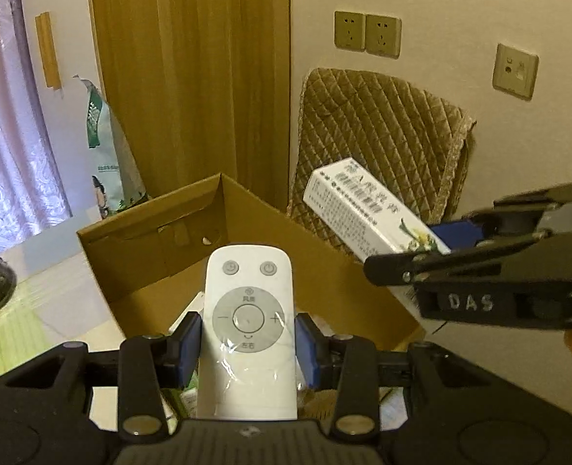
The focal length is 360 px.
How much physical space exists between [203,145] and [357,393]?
786mm

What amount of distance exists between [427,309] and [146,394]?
12.1 cm

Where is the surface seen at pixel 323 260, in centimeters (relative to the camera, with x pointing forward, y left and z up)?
(37.9, -3.9, -2.9)

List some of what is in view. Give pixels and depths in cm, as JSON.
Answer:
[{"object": "white oval remote", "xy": [246, 335], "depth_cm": 14.5}]

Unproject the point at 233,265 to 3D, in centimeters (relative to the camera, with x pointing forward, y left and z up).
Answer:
(16.4, 2.4, -1.5)

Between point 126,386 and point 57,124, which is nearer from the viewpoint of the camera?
point 126,386

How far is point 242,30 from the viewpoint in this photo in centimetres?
72.3

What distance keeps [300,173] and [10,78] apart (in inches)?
42.67

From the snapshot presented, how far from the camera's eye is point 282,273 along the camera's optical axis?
16.5cm

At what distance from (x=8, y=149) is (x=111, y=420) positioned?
4.087ft

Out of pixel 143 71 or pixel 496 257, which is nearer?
pixel 496 257

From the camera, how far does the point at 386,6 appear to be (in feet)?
2.09

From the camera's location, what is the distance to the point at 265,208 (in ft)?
1.40

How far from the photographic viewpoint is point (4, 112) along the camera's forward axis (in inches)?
38.66

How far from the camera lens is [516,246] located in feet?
0.43

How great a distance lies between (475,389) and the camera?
0.07 meters

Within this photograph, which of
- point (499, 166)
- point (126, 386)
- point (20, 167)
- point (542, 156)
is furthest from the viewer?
point (20, 167)

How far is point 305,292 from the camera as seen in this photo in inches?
17.11
